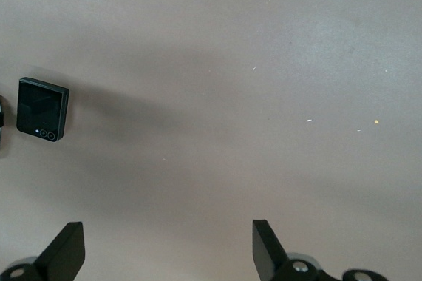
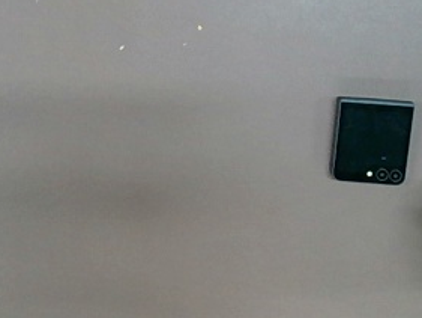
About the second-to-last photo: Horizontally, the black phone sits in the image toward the left.
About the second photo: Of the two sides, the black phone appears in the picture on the right.
